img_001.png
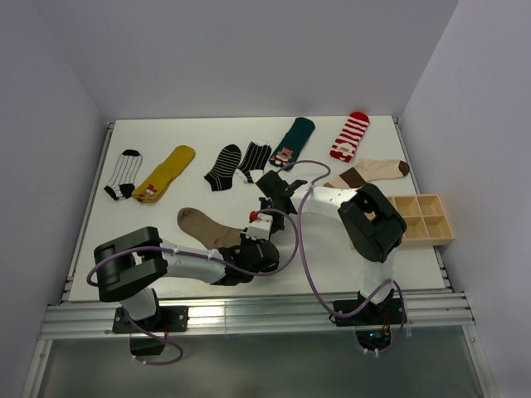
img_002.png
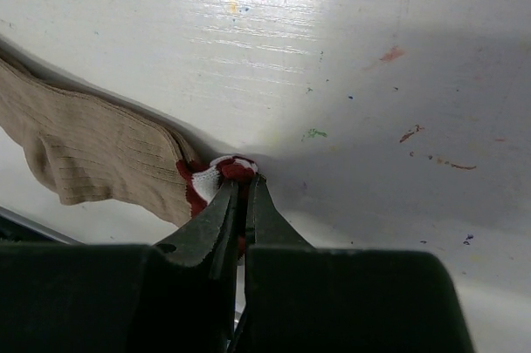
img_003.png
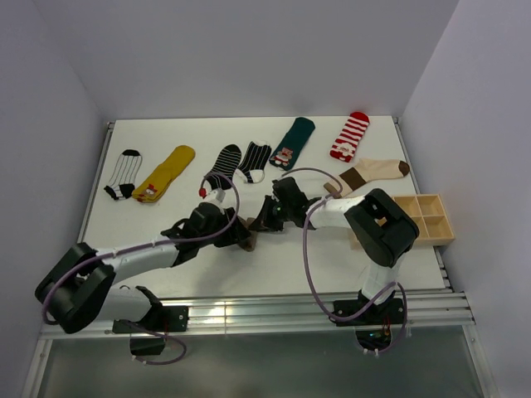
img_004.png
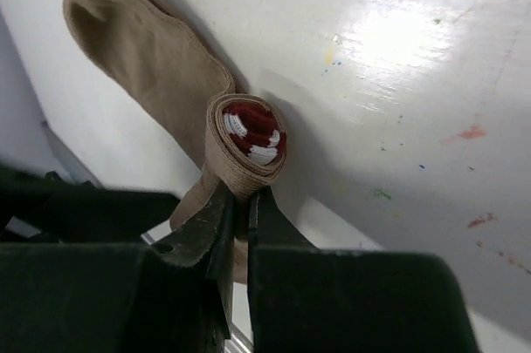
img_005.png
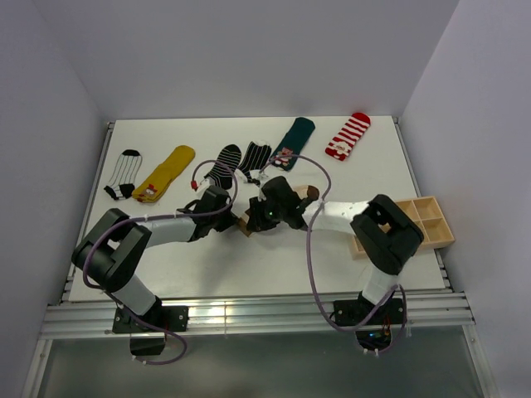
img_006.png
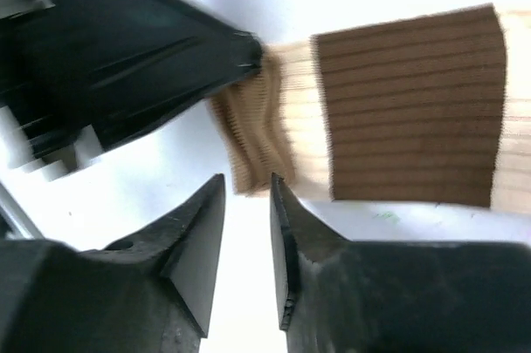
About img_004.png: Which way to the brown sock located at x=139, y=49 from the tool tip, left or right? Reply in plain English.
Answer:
Should be left.
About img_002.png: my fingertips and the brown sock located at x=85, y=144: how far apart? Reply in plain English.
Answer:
9.4 cm from the fingertips.
